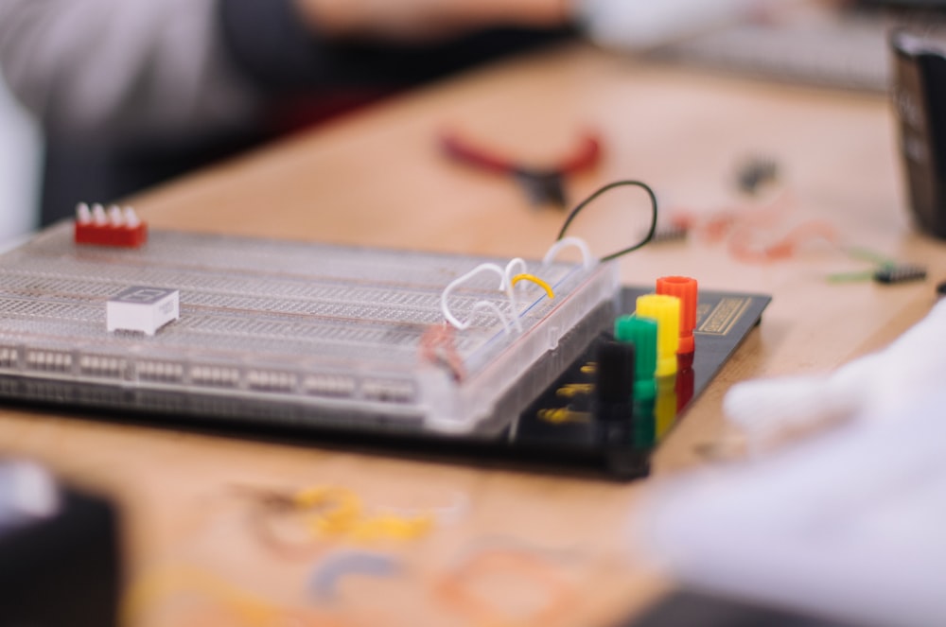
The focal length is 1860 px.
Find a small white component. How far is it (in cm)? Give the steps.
Position in the image: (143, 309)
Edges: (105, 316), (180, 303)
Size in the image = √((180 − 105)² + (316 − 303)²) = 76 px
True size ≈ 2.5 cm
Distance from the camera = focal length × true size ÷ size in the image = 1860 × 2.5 ÷ 76 = 61.2 cm
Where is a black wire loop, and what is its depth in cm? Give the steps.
Position in the image: (604, 191)
Edges: (565, 220), (656, 211)
Size in the image = √((656 − 565)² + (220 − 211)²) = 91 px
True size ≈ 3.5 cm
Distance from the camera = focal length × true size ÷ size in the image = 1860 × 3.5 ÷ 91 = 71.5 cm
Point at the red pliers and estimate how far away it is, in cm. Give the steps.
Position in the image: (527, 175)
Edges: (444, 152), (595, 164)
Size in the image = √((595 − 444)² + (164 − 152)²) = 151 px
True size ≈ 7.6 cm
Distance from the camera = focal length × true size ÷ size in the image = 1860 × 7.6 ÷ 151 = 93.6 cm
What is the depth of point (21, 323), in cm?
61.2
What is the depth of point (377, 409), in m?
0.57
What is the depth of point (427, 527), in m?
0.54
